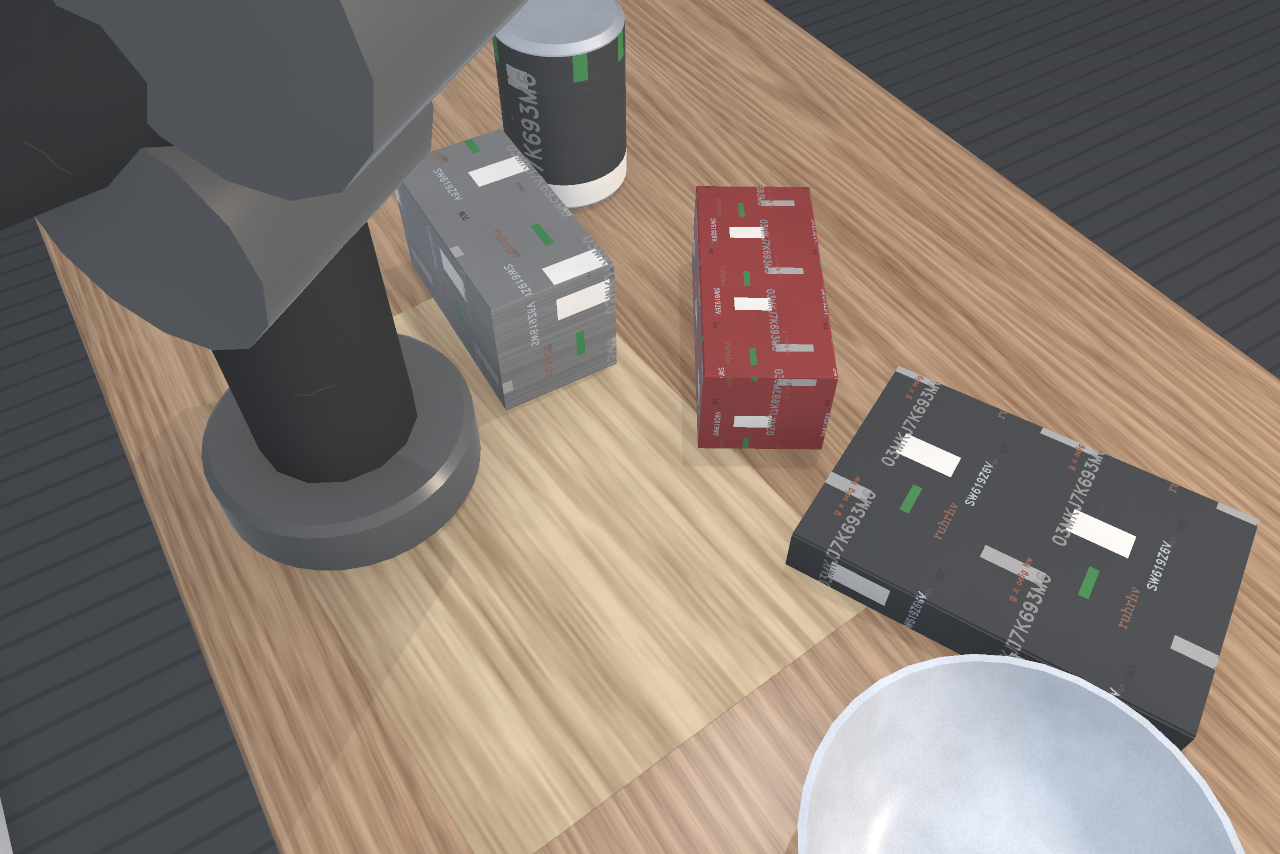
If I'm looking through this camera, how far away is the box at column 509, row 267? ~48.0 centimetres.
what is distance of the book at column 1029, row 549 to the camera ~43.7 centimetres.
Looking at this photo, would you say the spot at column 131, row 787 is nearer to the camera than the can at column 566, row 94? Nope.
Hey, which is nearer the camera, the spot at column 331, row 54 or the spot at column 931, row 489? The spot at column 331, row 54.
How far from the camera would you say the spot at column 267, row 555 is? ~45.7 centimetres.
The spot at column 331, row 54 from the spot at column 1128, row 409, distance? ~44.1 centimetres.
